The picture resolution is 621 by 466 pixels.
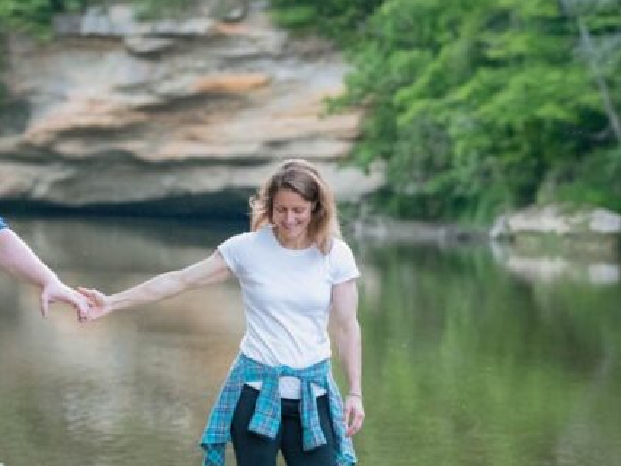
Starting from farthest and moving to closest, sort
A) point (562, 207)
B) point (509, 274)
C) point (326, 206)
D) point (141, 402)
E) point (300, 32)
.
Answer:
point (300, 32) → point (562, 207) → point (509, 274) → point (141, 402) → point (326, 206)

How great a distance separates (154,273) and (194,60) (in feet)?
76.1

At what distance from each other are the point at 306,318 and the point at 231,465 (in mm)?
5466

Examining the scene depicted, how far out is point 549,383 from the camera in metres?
17.8

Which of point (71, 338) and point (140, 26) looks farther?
point (140, 26)

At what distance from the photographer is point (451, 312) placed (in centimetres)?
2531

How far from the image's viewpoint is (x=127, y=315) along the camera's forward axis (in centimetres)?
2483

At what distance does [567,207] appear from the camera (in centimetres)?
4503

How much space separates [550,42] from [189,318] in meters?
22.1

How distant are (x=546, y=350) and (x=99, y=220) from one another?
36410 mm

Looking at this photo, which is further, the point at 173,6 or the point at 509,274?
the point at 173,6

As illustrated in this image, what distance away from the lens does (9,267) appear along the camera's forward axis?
8.36 m

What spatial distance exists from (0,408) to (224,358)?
428 centimetres

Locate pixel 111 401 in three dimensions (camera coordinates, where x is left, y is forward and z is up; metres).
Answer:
(1.49, 15.94, -1.25)

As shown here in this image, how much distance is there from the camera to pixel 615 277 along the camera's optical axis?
3296 cm

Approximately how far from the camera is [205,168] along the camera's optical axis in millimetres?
54446

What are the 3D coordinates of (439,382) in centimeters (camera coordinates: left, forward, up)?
(-108, 1777, -125)

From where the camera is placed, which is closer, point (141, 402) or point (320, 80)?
point (141, 402)

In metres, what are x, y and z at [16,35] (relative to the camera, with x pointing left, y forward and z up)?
(7.74, 56.19, 5.19)

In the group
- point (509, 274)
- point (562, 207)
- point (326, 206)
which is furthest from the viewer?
point (562, 207)

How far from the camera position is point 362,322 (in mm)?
24068

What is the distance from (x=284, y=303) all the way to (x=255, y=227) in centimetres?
32

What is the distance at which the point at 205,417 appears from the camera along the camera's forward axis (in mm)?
14945
